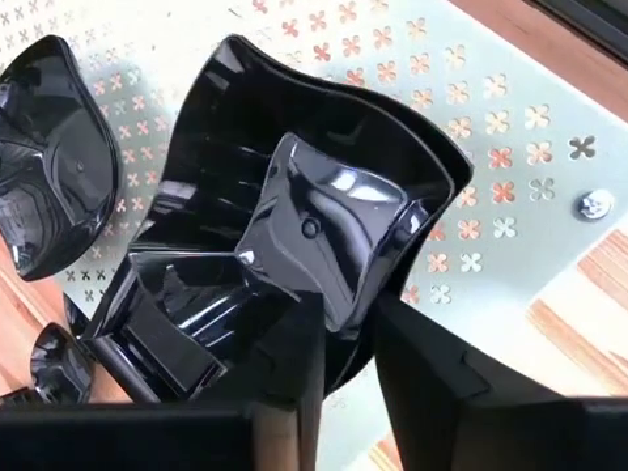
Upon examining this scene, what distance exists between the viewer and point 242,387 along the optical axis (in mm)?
60

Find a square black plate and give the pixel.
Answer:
(169, 326)

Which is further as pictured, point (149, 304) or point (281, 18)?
point (149, 304)

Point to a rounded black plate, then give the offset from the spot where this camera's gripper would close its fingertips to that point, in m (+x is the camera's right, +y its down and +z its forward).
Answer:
(42, 156), offset (-0.129, -0.053, 0.074)

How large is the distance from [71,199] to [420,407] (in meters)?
0.170

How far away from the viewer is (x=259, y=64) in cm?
11.8

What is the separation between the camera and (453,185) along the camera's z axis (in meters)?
0.102

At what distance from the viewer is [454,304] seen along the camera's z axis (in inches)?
5.87

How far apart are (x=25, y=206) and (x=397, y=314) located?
18.1 centimetres

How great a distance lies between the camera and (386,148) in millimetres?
107

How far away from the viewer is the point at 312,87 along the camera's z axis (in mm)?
114

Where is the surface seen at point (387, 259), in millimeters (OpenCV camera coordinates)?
(18, 6, 106)

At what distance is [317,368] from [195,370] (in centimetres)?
11.9

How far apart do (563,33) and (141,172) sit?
236 millimetres

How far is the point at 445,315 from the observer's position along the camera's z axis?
0.151 metres

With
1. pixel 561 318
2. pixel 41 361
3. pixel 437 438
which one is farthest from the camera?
pixel 41 361

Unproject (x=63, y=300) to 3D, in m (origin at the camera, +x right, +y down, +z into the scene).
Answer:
(-0.264, 0.068, 0.441)

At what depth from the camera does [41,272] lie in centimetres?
19.3

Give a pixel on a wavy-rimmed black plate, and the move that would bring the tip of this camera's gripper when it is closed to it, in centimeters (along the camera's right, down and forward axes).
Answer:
(318, 208), offset (-0.8, -2.6, 0.3)

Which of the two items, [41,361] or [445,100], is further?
[41,361]
